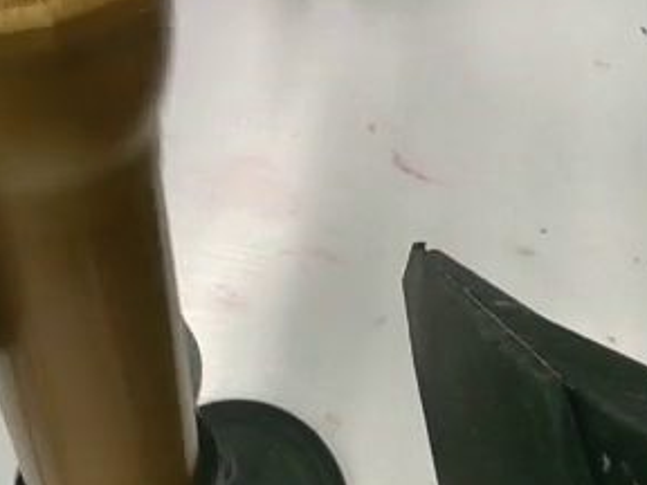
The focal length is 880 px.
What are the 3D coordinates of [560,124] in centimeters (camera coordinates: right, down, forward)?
(14.5, -7.4, 56.0)

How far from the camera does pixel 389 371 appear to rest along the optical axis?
499mm

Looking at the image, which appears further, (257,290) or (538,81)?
(538,81)

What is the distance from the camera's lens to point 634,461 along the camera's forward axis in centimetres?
7.6

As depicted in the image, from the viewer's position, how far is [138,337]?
12.7 centimetres

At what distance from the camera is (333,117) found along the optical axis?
22.03 inches

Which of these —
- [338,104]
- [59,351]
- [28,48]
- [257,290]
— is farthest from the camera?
[338,104]

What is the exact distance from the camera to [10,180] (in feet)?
0.33

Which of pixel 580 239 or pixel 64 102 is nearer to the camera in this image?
pixel 64 102

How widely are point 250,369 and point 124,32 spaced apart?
413mm

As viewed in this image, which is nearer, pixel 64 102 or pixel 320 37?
pixel 64 102

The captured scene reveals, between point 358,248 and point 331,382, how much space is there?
8.1 centimetres

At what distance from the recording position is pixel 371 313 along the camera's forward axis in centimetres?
51.1

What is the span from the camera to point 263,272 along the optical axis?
51.9 cm

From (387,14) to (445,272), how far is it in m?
0.48

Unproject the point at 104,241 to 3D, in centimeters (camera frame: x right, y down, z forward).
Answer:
(-2.9, 0.0, 11.3)

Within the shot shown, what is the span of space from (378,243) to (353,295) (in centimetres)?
3.5

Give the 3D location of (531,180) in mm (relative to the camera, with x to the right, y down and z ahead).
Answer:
(123, -38, 545)

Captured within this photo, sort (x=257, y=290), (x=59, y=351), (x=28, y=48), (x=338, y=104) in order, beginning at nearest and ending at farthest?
(x=28, y=48) < (x=59, y=351) < (x=257, y=290) < (x=338, y=104)

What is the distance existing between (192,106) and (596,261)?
0.26 metres

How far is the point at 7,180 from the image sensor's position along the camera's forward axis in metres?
0.10

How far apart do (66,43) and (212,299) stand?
1.397 feet

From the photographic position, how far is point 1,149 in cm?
9.7
